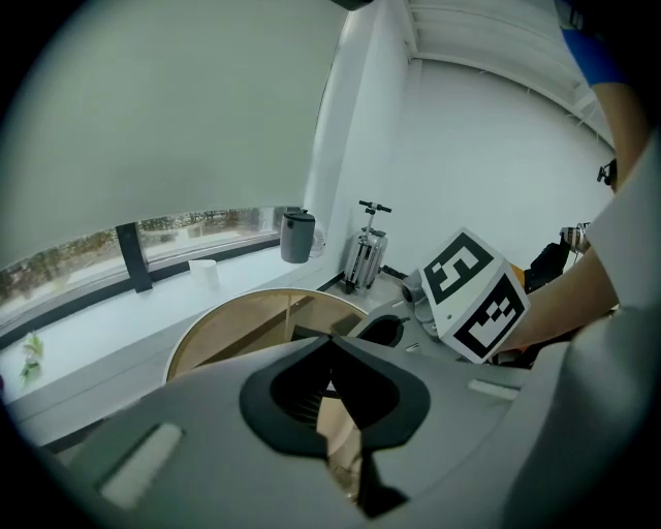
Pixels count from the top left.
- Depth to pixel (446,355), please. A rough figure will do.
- 9 cm
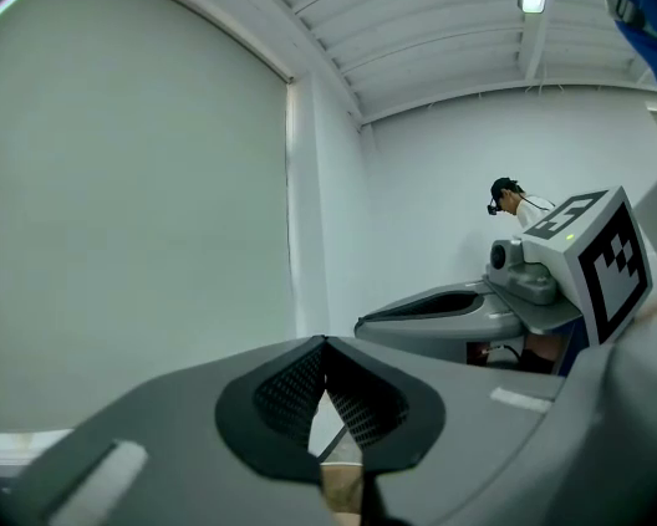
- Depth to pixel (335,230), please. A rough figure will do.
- 114 cm
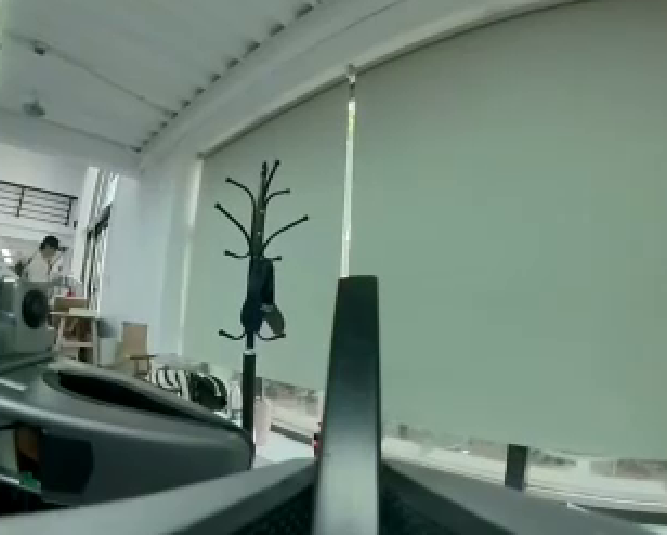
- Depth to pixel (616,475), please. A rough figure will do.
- 92 cm
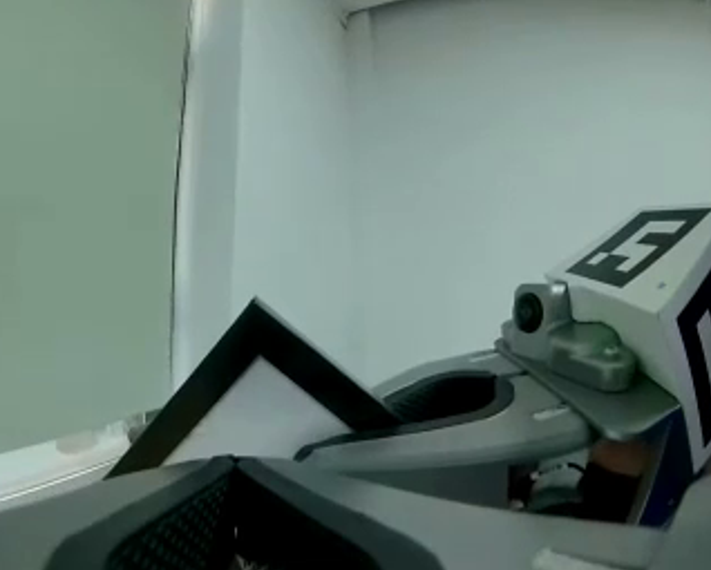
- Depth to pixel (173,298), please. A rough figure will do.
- 95 cm
